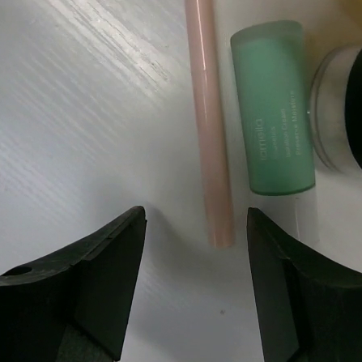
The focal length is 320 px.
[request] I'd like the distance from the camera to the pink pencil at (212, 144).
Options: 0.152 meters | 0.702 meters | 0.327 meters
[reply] 0.152 meters
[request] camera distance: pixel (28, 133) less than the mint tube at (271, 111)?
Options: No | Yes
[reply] No
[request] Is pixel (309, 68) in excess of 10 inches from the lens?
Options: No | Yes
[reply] No
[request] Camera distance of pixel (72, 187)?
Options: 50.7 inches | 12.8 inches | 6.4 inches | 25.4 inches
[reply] 6.4 inches
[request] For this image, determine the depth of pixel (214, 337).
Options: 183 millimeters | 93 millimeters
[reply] 183 millimeters
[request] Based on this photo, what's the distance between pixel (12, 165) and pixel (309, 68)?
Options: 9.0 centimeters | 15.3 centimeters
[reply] 15.3 centimeters
